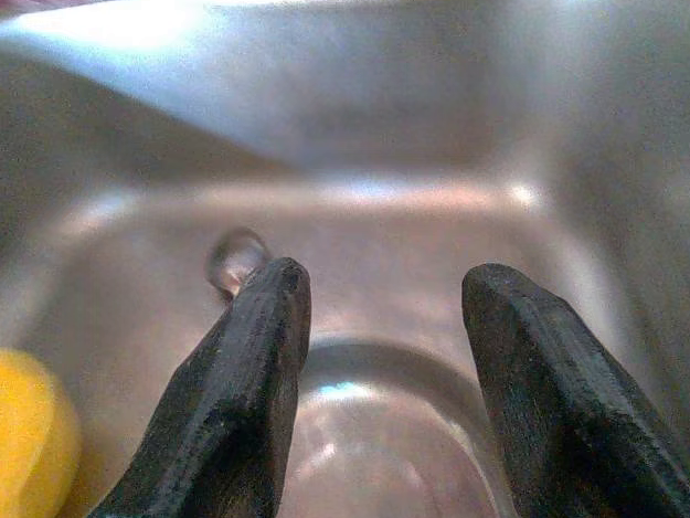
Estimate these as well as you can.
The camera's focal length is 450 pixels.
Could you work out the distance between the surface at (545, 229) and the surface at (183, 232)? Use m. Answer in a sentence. The 3D distance between the surface at (545, 229) and the surface at (183, 232) comes to 0.251 metres.
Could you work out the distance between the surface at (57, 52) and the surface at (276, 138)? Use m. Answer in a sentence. The 3D distance between the surface at (57, 52) and the surface at (276, 138) comes to 0.135 metres.
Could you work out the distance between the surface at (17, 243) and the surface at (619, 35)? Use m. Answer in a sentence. The 3D distance between the surface at (17, 243) and the surface at (619, 35) comes to 0.383 metres.
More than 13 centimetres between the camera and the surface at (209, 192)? yep
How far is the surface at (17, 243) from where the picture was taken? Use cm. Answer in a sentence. The surface at (17, 243) is at a depth of 30.2 centimetres.
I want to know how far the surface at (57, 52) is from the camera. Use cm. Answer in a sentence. Measured from the camera, the surface at (57, 52) is 25.3 centimetres away.
